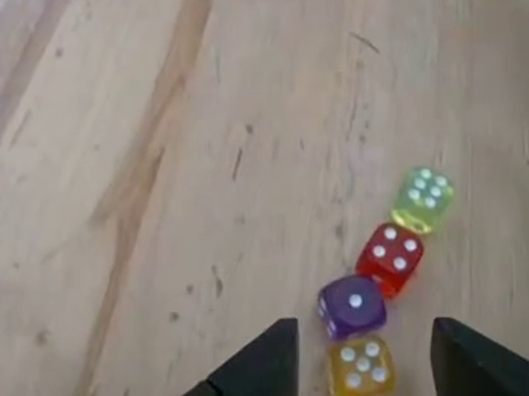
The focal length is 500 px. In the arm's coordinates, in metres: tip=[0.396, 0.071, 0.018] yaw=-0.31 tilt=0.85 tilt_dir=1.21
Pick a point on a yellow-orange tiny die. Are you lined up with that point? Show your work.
Yellow-orange tiny die: at (358, 369)
Spot straight below the gripper: (359, 356)
Gap right in the picture ≈ -0.001 m
Gap up in the picture ≈ -0.003 m
Picture right, in the arm's axes = (cos(yaw), sin(yaw)) = (cos(-0.31), sin(-0.31)) = (0.952, -0.305)
Picture up, in the arm's axes = (-sin(yaw), cos(yaw)) = (0.305, 0.952)
Move = gap right × picture right + gap up × picture up = -0.001 × (0.952, -0.305) + (-0.003) × (0.305, 0.952) = (-0.002, -0.003) m
New position = tip + move = (0.396, 0.071) + (-0.002, -0.003) = (0.394, 0.068) m
Length of the move = √((-0.002)² + (-0.003)²) = 0.004 m
Lined up (within 0.02 m)? 0.004 < 0.02, so yes
